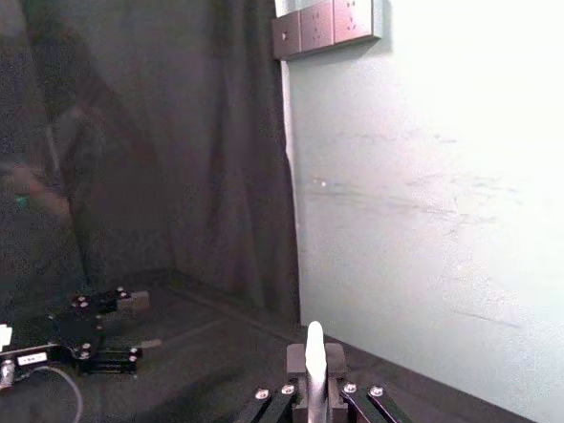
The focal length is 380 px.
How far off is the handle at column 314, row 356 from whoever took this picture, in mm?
147 mm.
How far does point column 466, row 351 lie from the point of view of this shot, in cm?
71.8 cm.
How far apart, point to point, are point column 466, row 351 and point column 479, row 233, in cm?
24.1 cm.
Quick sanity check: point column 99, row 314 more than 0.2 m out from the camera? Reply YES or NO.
YES.
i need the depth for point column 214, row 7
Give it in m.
0.821 m.
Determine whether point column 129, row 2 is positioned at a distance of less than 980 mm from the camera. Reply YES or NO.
YES.
